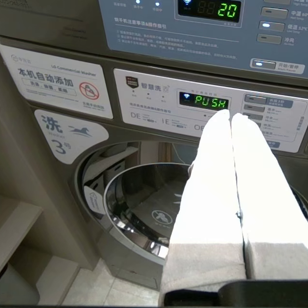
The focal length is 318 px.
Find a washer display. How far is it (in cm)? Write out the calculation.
Position in the image: (203, 101)
Edges: (179, 98), (228, 106)
Apparent size = √((228 − 179)² + (106 − 98)²) = 50 px
True size ≈ 6.9 cm
Distance from the camera = focal length × true size / apparent size = 318 × 6.9 / 50 = 43.9 cm
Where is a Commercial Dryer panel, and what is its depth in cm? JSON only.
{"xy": [226, 21], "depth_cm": 34.8}
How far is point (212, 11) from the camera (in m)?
0.343
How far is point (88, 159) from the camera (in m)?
0.638
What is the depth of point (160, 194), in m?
0.695
